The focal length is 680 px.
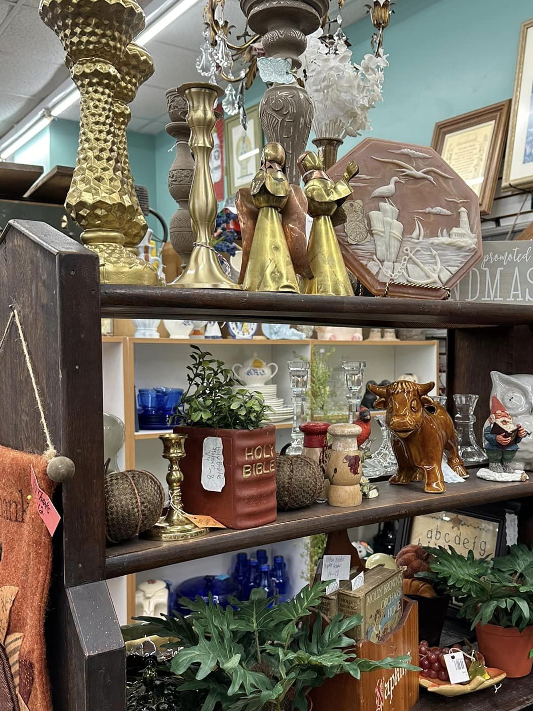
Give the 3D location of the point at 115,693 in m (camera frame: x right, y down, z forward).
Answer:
(-0.17, 0.39, 0.78)

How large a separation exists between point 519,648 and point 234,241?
171cm

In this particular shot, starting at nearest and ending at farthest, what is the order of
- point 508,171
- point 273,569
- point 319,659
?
1. point 319,659
2. point 508,171
3. point 273,569

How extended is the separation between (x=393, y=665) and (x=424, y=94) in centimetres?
303

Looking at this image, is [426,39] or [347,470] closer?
[347,470]

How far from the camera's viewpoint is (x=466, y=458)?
1.48m

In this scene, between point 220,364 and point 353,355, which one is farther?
point 353,355

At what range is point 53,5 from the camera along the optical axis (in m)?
1.05

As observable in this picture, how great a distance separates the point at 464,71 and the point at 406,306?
2.54 meters

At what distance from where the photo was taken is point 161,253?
2.90m

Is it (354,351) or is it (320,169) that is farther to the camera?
(354,351)

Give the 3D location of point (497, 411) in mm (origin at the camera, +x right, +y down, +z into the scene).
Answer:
(493, 120, 1433)

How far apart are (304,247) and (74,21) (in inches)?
18.6

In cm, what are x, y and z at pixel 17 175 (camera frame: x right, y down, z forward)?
(-77, -55, 220)

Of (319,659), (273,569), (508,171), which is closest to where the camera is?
(319,659)

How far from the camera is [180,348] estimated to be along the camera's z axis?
318 cm

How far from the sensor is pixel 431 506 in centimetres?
117

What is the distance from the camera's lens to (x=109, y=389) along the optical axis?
2710 millimetres

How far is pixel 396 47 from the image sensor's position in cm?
360

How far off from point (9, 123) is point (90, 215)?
4866 millimetres

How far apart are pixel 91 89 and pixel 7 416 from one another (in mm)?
508

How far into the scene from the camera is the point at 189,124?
1.08 meters

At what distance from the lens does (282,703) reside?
1024mm
